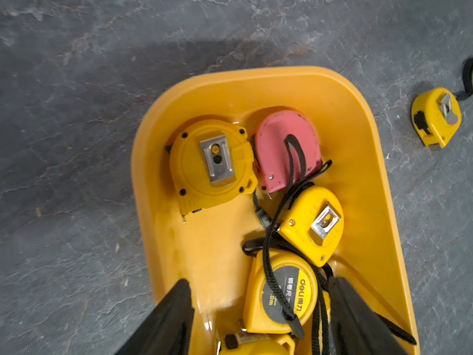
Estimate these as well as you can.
Pick the nearer of the clip-up yellow measure seen at x=434, y=111 and the tape measure seen at x=212, y=158.
the tape measure
Teleop here, how wide is the tape measure seen at x=212, y=158 so I can set the jaws? A rough figure will do.
around 6 centimeters
